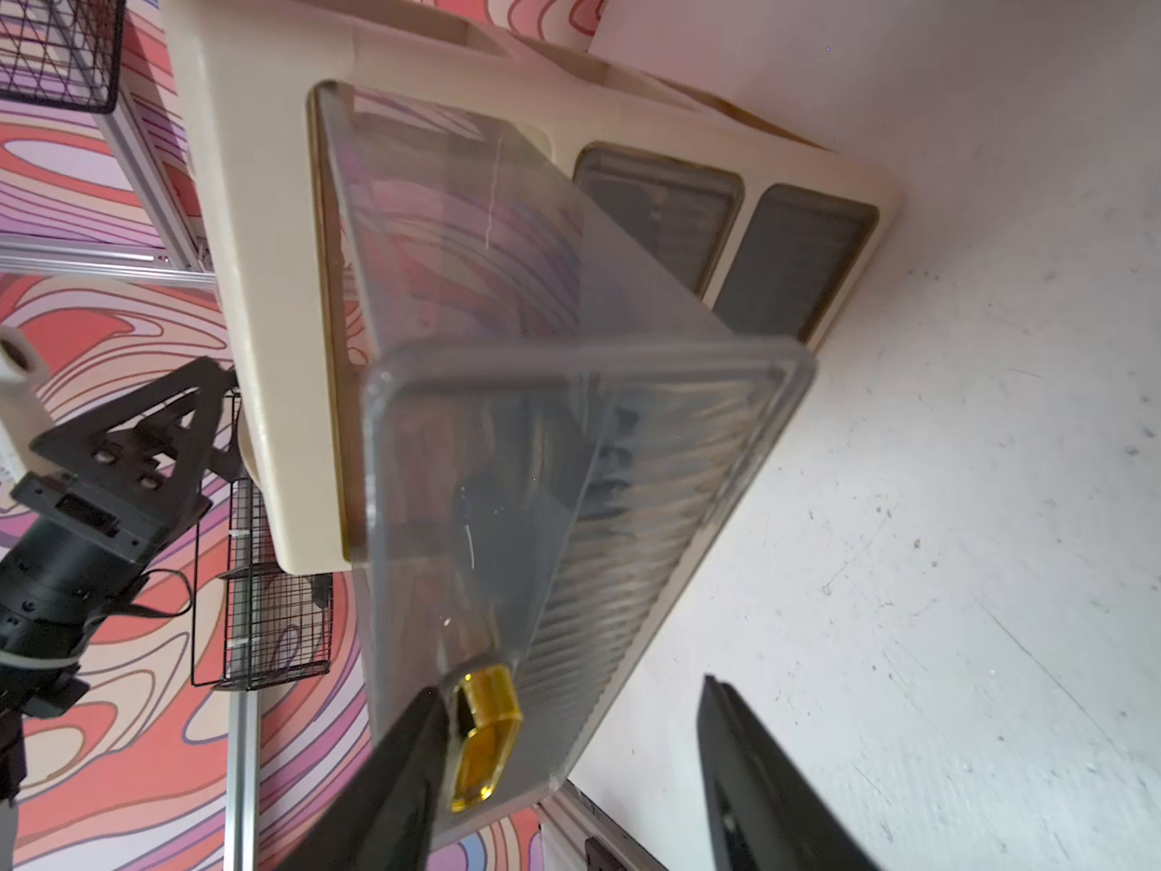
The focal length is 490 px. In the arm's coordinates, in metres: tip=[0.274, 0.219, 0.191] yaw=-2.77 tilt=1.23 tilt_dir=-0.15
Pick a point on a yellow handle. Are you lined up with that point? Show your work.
Yellow handle: pixel (482, 744)
Where the gripper would land if it went straight down: (1087, 603)
Offset right in the image ≈ -0.009 m
Offset up in the image ≈ -0.007 m
Image right, in the arm's axes = (cos(yaw), sin(yaw)) = (cos(-2.77), sin(-2.77)) = (-0.932, -0.363)
Image up, in the arm's axes = (-sin(yaw), cos(yaw)) = (0.363, -0.932)
Move = offset right · image right + offset up · image up = -0.009 · (-0.932, -0.363) + (-0.007) · (0.363, -0.932) = (0.006, 0.010) m
Target = tip + move = (0.274, 0.219) + (0.006, 0.010) = (0.280, 0.229) m
Length of the move = √(0.006² + 0.010²) = 0.012 m
Lined up (within 0.02 m)? 0.012 < 0.02, so yes
